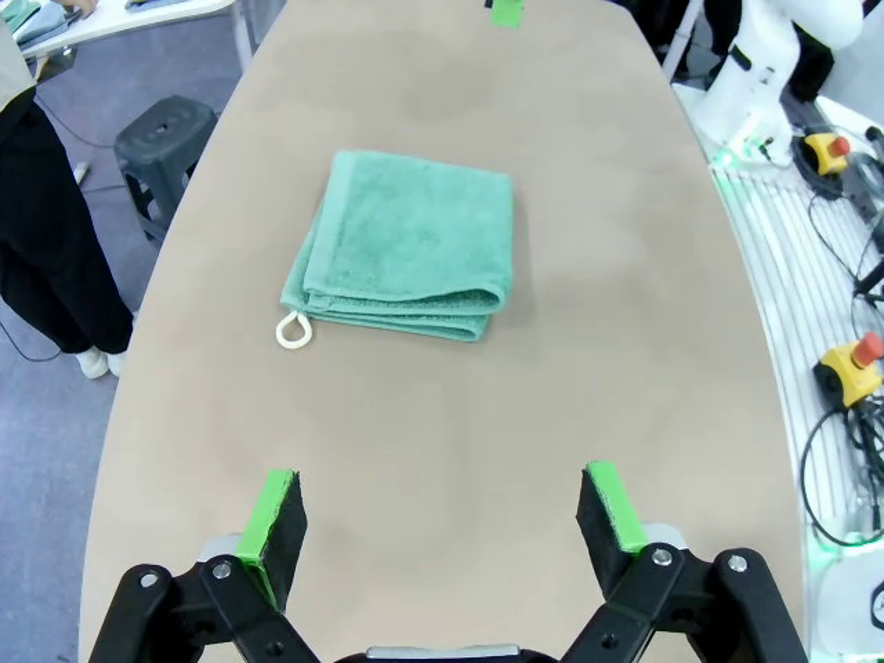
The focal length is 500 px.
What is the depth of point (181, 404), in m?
0.364
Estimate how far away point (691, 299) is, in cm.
43.7
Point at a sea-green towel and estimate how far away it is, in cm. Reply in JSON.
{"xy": [406, 252], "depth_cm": 43.5}
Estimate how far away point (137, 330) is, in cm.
39.0
